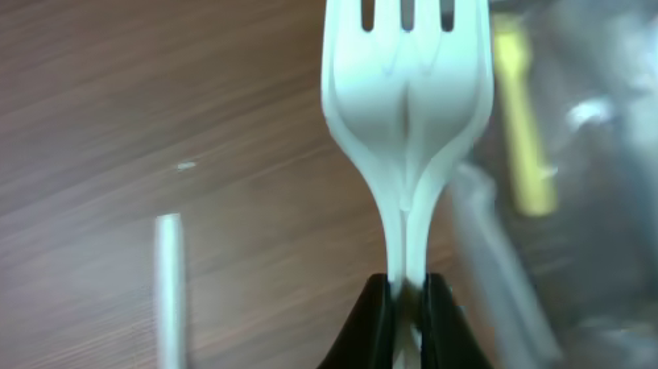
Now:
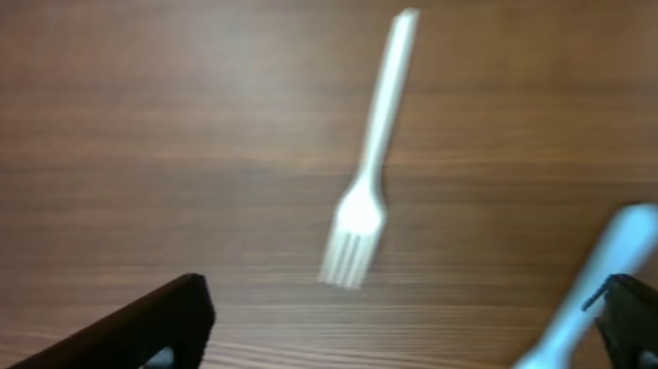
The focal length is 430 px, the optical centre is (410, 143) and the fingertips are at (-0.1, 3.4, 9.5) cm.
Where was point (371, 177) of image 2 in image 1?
out of view
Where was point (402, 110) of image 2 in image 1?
[191, 296]
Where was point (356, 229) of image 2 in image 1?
out of view
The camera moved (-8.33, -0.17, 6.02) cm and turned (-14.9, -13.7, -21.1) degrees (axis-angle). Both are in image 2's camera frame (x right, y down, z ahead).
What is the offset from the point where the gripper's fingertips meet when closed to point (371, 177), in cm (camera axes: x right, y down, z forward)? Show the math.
Same point in image 1: out of view, so can't triangulate
Estimated depth ~ 26.5 cm
Right of the camera = (x - centre x) * depth / focal length = (371 - 410) * 26.5 / 430 = -2.4 cm
Down from the camera = (y - centre y) * depth / focal length = (177 - 143) * 26.5 / 430 = 2.1 cm
From the fingertips = (right, down, depth) - fingertips = (-2.4, 2.1, 26.5) - (-0.1, 3.4, 9.5) = (-2.3, -1.3, 17.0) cm
If I closed now, would that point be between the fingertips? no
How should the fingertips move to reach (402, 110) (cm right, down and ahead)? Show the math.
Same point in image 1: (191, 296)
Lens distortion: small
Without the rotation = (191, 296) rotated by (14.9, 13.7, 21.1) degrees = (296, 113)
Parallax in x = 296 - 402 = -106 px
Pixels from centre = 296 - 410 = -114 px
Depth = (focal length * move right - pixels from centre * move ahead) / parallax = (430 * (-8.33) - (-114) * 6.02) / (-106) = (-3581.9 - (-686.28)) / (-106) = -2895.62 / (-106) = 27.3 cm
Right of the camera = (x - centre x) * depth / focal length = (402 - 410) * 27.3 / 430 = -0.5 cm
Down from the camera = (y - centre y) * depth / focal length = (110 - 143) * 27.3 / 430 = -2.1 cm
From the fingertips = (right, down, depth) - fingertips = (-0.5, -2.1, 27.3) - (-0.1, 3.4, 9.5) = (-0.4, -5.5, 17.8) cm
If I closed now, would that point be between the fingertips? no
